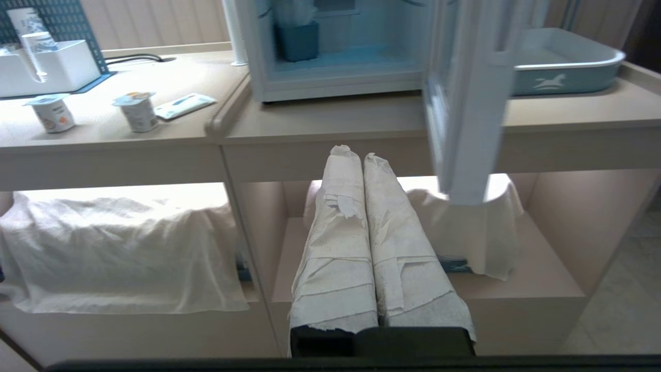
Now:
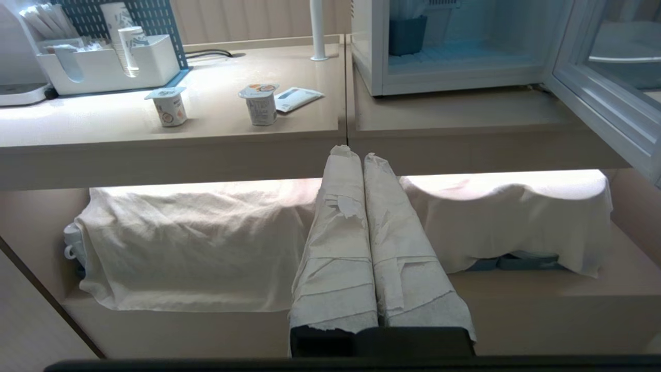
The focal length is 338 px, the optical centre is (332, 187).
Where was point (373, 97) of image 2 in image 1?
[262, 103]
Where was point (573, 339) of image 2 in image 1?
[490, 340]
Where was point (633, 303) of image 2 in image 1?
[538, 304]
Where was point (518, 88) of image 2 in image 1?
[405, 93]
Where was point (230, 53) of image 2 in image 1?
[160, 58]
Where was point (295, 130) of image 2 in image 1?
[166, 137]
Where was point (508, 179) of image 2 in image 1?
[413, 183]
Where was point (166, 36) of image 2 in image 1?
[81, 41]
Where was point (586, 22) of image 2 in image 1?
[444, 31]
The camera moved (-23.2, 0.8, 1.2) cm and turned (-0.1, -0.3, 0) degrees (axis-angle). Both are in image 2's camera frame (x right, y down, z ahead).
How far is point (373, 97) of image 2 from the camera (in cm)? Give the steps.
Match in image 1: (262, 103)
Lens distortion: small
With the camera's turn undone = (262, 103) rotated by (0.1, 0.3, 0) degrees = (264, 102)
Disparity in x = 264 - 373 = -109 px
Pixels from centre = 264 - 332 = -68 px
Depth = (focal length * move right - pixels from centre * move ahead) / disparity = (338 * (-23.2) - (-68) * 1.2) / (-109) = (-7841.6 - (-81.6)) / (-109) = -7760 / (-109) = 71.2 cm
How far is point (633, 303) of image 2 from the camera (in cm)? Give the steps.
Match in image 1: (538, 304)
Lens distortion: small
With the camera's turn undone = (538, 304) rotated by (0.1, 0.3, 0) degrees = (540, 304)
Disparity in x = 540 - 633 = -93 px
Pixels from centre = 540 - 332 = 208 px
Depth = (focal length * move right - pixels from centre * move ahead) / disparity = (338 * (-23.2) - 208 * 1.2) / (-93) = (-7841.6 - 249.6) / (-93) = -8091.2 / (-93) = 87.0 cm
